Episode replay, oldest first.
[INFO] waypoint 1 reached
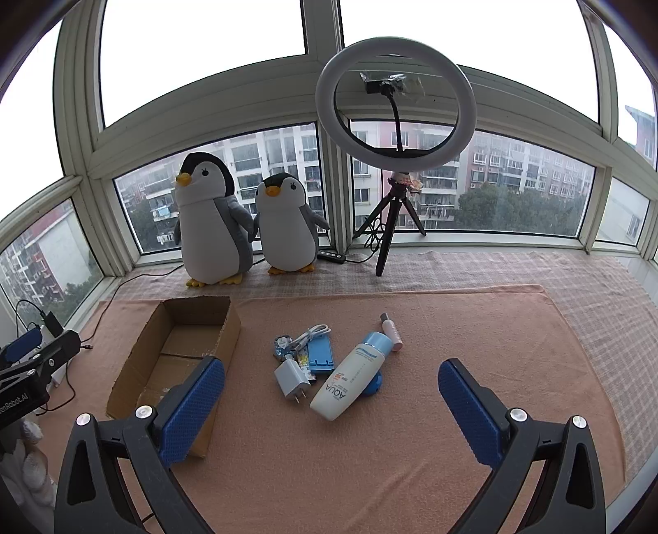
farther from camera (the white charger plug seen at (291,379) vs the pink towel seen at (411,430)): the white charger plug
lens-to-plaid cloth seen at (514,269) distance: 51.6 cm
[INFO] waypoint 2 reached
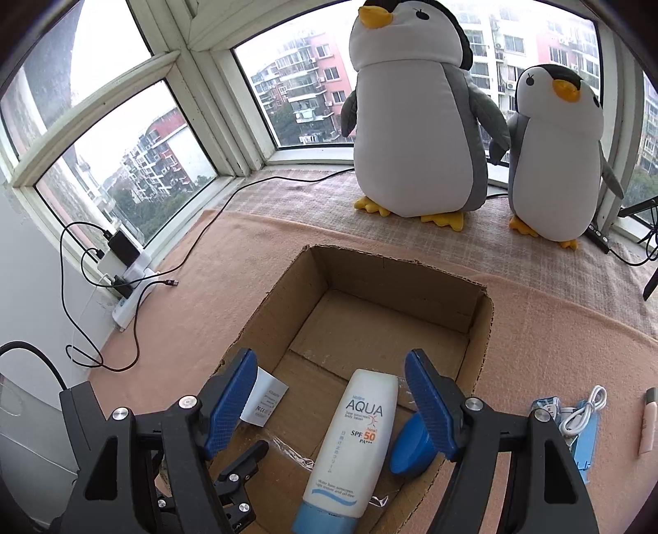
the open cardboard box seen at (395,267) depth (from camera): 19.7 cm
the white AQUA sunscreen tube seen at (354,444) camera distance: 14.9 cm
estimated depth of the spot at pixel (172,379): 26.3 cm
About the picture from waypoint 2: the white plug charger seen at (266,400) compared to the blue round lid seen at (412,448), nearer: the blue round lid
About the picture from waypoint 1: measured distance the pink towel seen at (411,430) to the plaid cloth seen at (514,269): 48.7 cm
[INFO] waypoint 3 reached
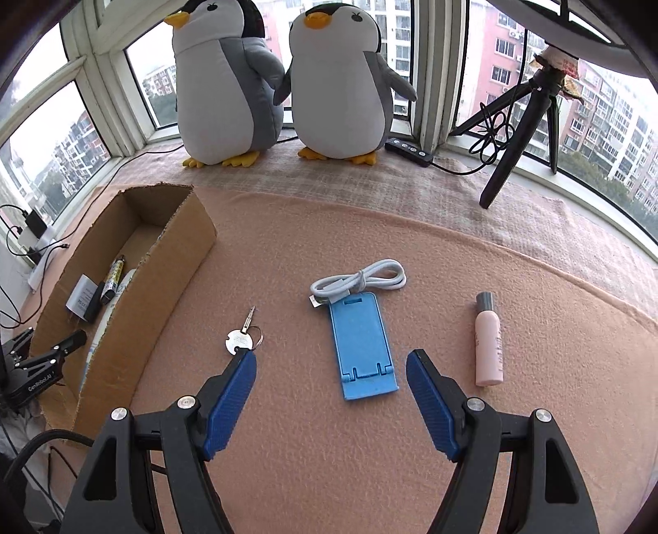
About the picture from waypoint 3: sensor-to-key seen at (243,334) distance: 18.4 cm
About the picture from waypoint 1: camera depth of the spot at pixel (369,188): 56.9 cm
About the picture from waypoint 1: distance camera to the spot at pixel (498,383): 30.0 cm
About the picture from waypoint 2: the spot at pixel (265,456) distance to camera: 18.1 cm
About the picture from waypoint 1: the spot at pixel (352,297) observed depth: 48.4 cm
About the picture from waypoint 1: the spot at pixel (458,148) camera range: 33.1 cm
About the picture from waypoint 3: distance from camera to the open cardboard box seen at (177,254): 18.8 cm
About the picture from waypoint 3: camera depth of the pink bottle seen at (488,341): 15.1 cm
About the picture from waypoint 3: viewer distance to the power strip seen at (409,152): 29.1 cm
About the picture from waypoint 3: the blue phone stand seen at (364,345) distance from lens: 17.2 cm
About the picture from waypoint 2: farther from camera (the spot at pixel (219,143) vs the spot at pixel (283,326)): the spot at pixel (219,143)
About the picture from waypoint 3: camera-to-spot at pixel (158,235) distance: 25.6 cm
